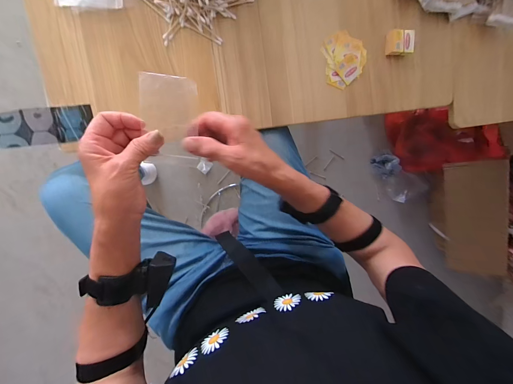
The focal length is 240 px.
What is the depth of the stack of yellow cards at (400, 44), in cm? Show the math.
Edge pixels: (385, 42), (414, 42)
Real span ≈ 5.7 cm
Apparent span = 414 - 385 = 29 px
Depth = focal length * real span / apparent span = 240 * 5.7 / 29 = 47.2 cm
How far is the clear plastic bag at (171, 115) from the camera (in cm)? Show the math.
Edge pixels: (168, 74), (168, 156)
Real span ≈ 10.0 cm
Apparent span = 156 - 74 = 82 px
Depth = focal length * real span / apparent span = 240 * 10.0 / 82 = 29.3 cm
